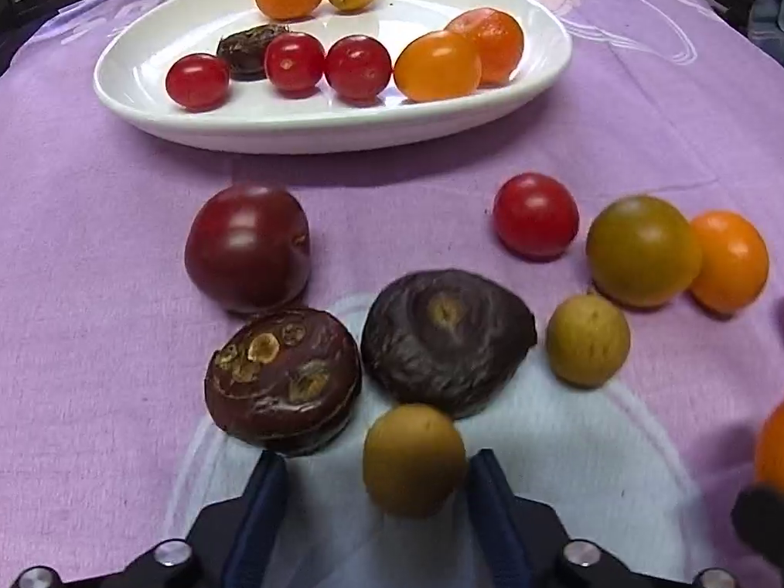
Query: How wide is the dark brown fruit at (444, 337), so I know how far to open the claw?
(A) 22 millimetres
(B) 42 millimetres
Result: B
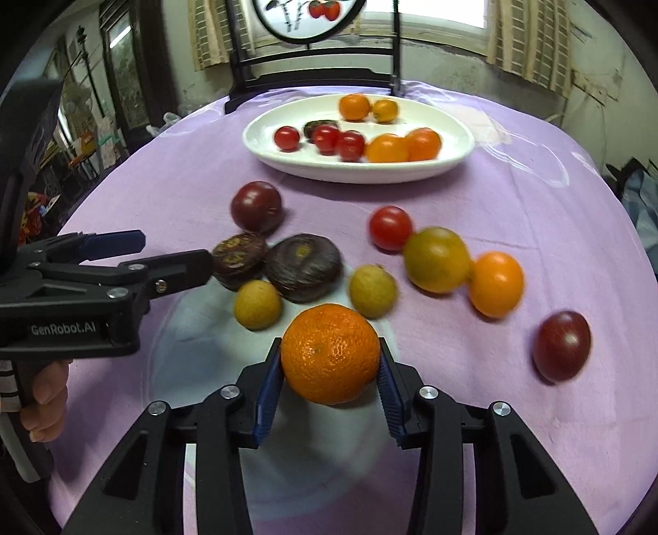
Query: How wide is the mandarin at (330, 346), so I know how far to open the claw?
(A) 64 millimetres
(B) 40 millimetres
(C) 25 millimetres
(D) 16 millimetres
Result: B
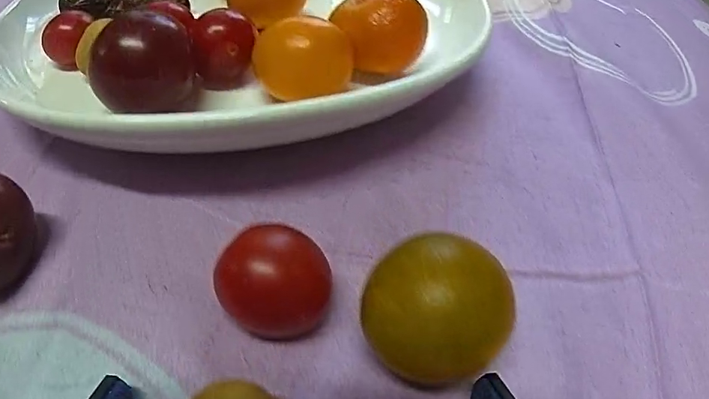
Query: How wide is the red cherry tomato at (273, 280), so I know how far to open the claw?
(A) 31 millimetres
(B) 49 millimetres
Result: A
